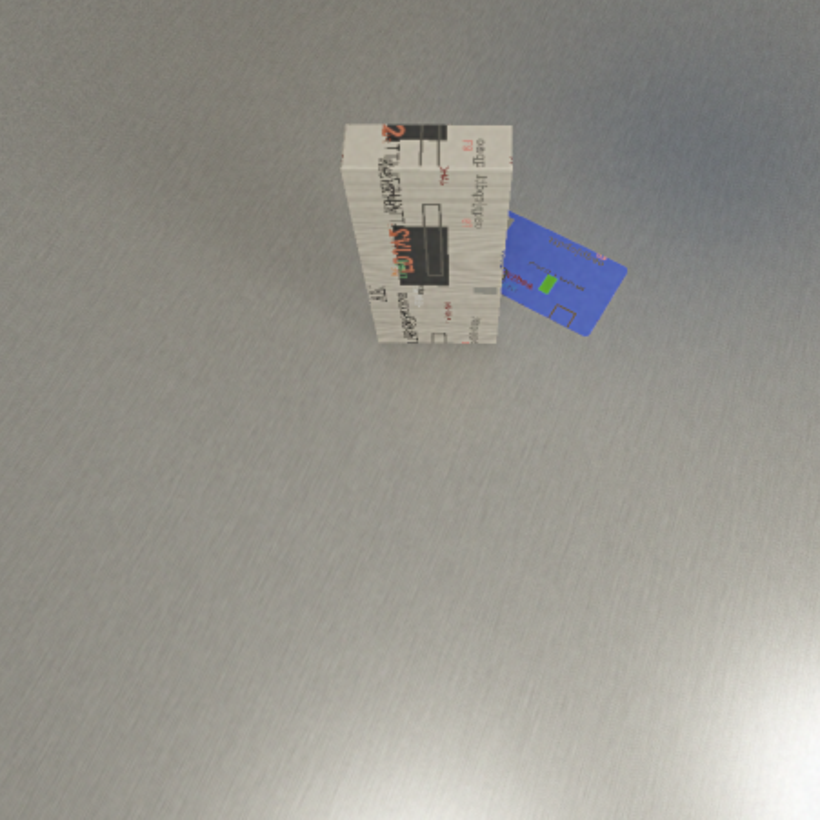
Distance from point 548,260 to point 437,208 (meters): 0.145
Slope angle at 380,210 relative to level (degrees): 90
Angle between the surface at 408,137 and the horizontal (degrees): 0
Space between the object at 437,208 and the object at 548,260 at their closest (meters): 0.010
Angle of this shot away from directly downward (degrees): 23
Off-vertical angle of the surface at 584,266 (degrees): 90
